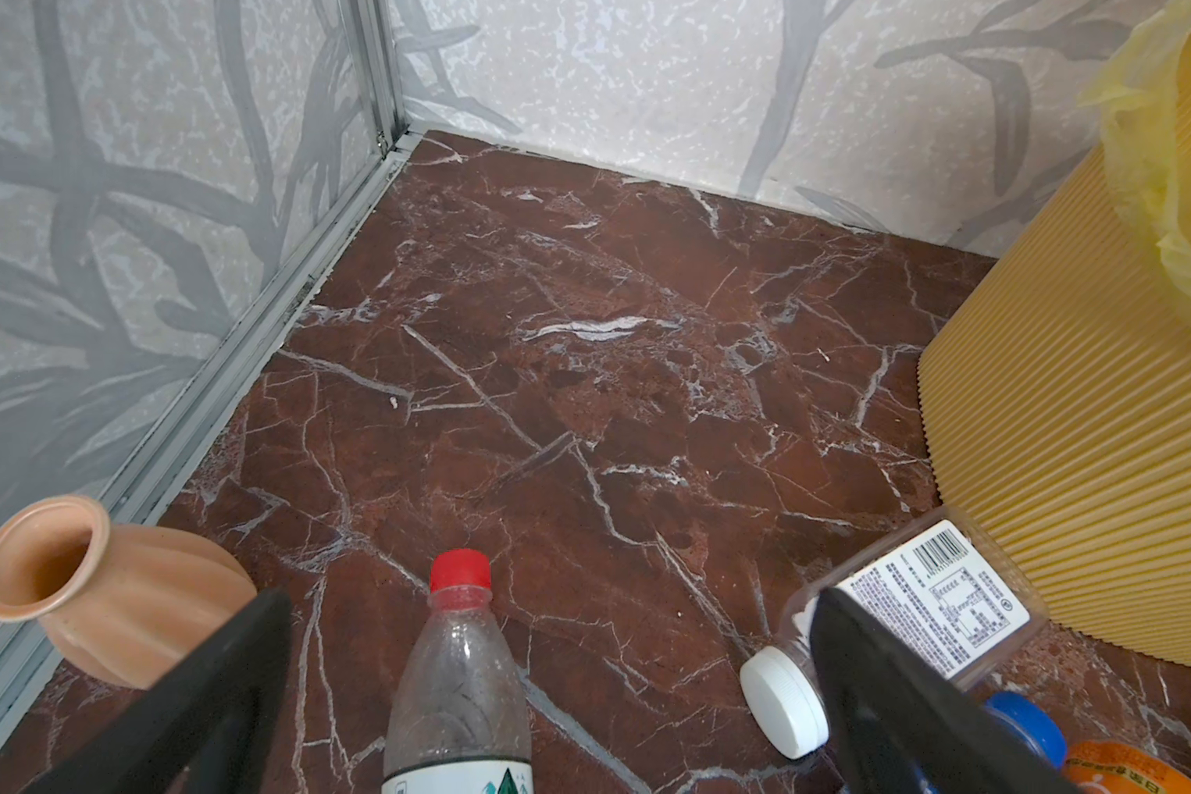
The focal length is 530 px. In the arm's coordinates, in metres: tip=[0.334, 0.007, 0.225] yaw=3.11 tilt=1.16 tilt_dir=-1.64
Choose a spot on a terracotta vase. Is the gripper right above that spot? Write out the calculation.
Terracotta vase: pixel (126, 590)
Going straight down, the gripper lands at: (514, 727)
Gap right in the image ≈ -0.146 m
Gap up in the image ≈ 0.034 m
Image right, in the arm's axes = (cos(yaw), sin(yaw)) = (cos(3.11), sin(3.11)) = (-1.000, 0.032)
Image up, in the arm's axes = (-sin(yaw), cos(yaw)) = (-0.032, -1.000)
Move = gap right · image right + gap up · image up = -0.146 · (-1.000, 0.032) + 0.034 · (-0.032, -1.000) = (0.145, -0.039) m
Target = tip + move = (0.334, 0.007) + (0.145, -0.039) = (0.479, -0.032) m
Distance to move = √(0.145² + (-0.039)²) = 0.150 m
Lined up (within 0.02 m)? 0.150 ≥ 0.02, so no
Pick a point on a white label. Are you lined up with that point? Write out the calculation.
White label: pixel (934, 590)
Going straight down, the gripper lands at: (514, 727)
Gap right in the image ≈ 0.216 m
Gap up in the image ≈ 0.053 m
Image right, in the arm's axes = (cos(yaw), sin(yaw)) = (cos(3.11), sin(3.11)) = (-1.000, 0.032)
Image up, in the arm's axes = (-sin(yaw), cos(yaw)) = (-0.032, -1.000)
Move = gap right · image right + gap up · image up = 0.216 · (-1.000, 0.032) + 0.053 · (-0.032, -1.000) = (-0.218, -0.046) m
Target = tip + move = (0.334, 0.007) + (-0.218, -0.046) = (0.116, -0.039) m
Distance to move = √((-0.218)² + (-0.046)²) = 0.223 m
Lined up (within 0.02 m)? 0.223 ≥ 0.02, so no
